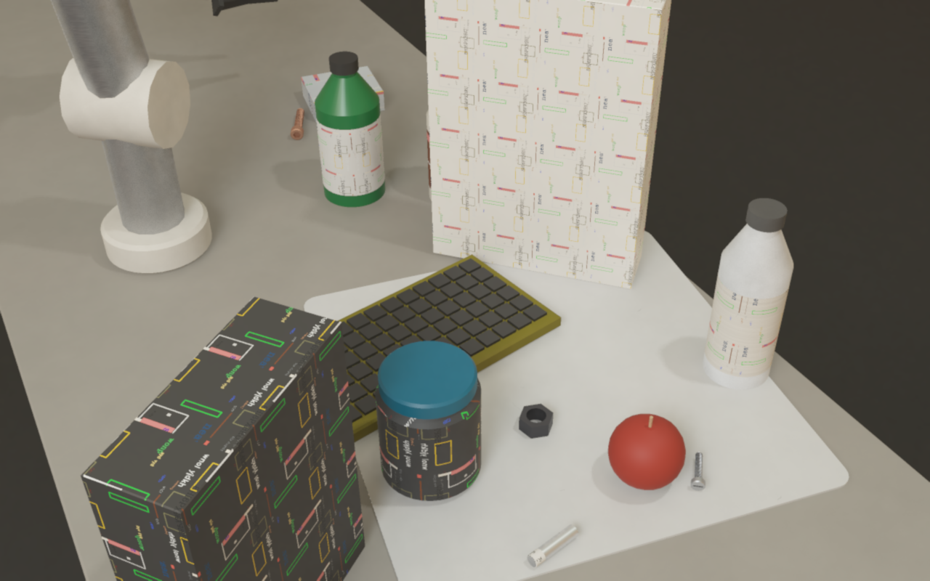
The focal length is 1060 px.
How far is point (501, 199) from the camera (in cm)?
101.8
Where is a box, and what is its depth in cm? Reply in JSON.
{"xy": [239, 462], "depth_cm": 58.2}
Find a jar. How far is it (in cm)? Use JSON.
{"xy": [429, 420], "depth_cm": 77.0}
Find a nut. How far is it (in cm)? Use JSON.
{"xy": [535, 415], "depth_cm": 89.1}
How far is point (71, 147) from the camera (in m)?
1.263
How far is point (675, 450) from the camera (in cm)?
80.4
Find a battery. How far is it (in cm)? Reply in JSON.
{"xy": [552, 545], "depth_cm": 77.8}
